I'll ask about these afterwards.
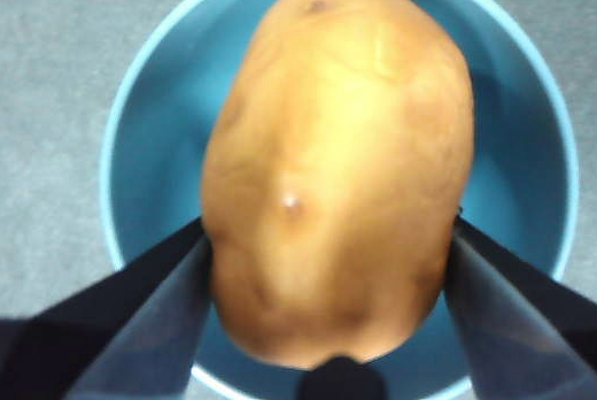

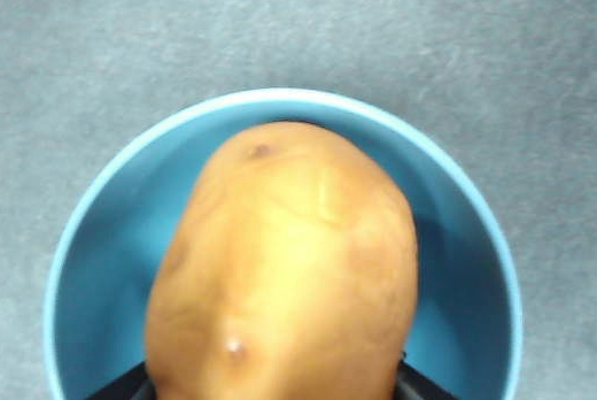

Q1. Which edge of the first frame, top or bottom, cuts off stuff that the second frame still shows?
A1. Top

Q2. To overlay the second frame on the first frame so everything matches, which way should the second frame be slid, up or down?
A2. Up

